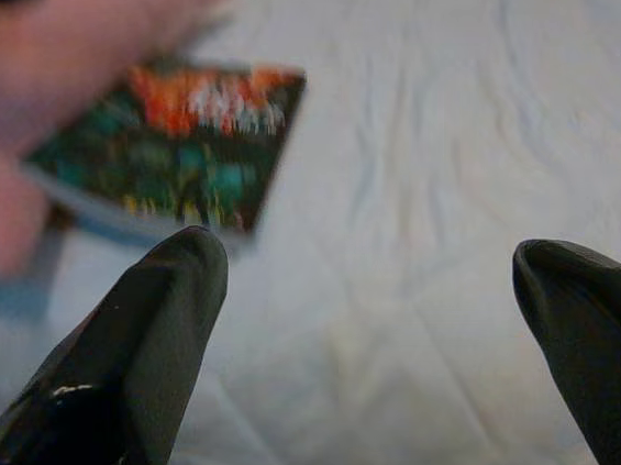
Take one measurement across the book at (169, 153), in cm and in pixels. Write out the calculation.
Real span: about 14.5 cm
Edge pixels: (46, 141), (278, 164)
Apparent span = sqrt((278 - 46)^2 + (164 - 141)^2) = 233 px
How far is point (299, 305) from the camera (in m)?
0.25
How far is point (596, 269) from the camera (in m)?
0.07
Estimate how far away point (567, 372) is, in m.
0.08
